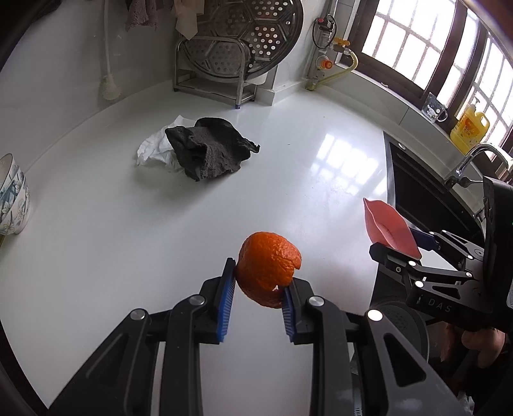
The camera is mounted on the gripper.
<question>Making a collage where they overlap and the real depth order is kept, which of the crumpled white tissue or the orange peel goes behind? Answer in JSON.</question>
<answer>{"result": "the crumpled white tissue"}</answer>
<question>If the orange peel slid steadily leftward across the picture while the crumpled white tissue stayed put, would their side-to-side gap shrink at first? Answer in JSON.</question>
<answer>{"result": "yes"}</answer>
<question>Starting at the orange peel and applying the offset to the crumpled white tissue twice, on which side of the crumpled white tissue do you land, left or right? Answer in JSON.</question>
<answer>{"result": "left"}</answer>
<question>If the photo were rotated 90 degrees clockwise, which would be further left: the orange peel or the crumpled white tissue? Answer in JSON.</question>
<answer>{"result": "the orange peel"}</answer>
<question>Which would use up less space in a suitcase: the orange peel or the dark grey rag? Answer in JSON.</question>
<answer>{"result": "the orange peel"}</answer>
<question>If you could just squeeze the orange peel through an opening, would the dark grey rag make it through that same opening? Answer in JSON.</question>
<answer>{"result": "no"}</answer>
